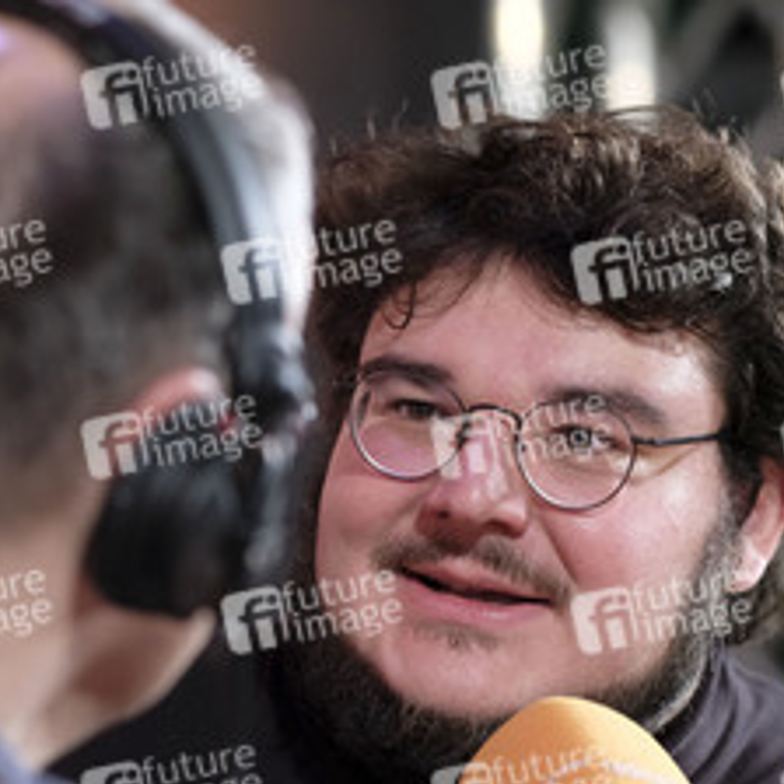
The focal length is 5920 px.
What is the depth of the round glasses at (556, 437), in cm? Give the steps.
Endpoints: (362, 377), (718, 442)
True size: about 13.8 cm
Apparent size = sqrt((718 - 362)^2 + (442 - 377)^2) = 362 px
Depth = focal length * true size / apparent size = 5920 * 13.8 / 362 = 225.7 cm
